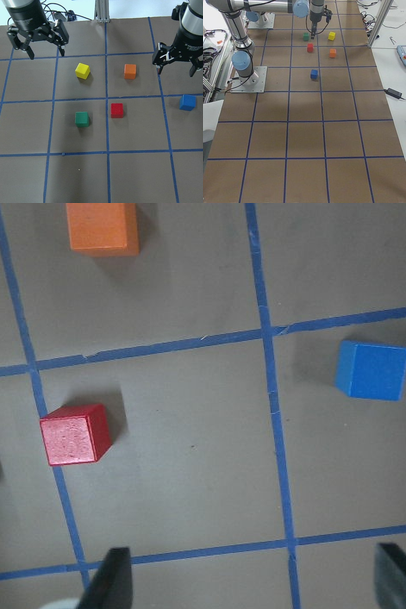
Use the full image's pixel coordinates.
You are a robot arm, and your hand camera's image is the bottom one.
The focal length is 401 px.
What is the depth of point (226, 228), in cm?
38.3
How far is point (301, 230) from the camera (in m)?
0.383
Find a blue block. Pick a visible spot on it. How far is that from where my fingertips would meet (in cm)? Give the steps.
Where the fingertips would meet: at (250, 554), depth ≈ 16.0 cm
Blue block: at (372, 371), depth ≈ 36.4 cm
Forward = object depth - fingertip depth = 36.4 - 16.0 = 20.4 cm
Right of the fingertips ≈ 12.6 cm
Down from the fingertips ≈ -9.3 cm
Total distance = sqrt(forward^2 + right^2 + down^2) = sqrt(20.4^2 + 12.6^2 + (-9.3)^2) = 25.7 cm
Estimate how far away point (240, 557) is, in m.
0.466
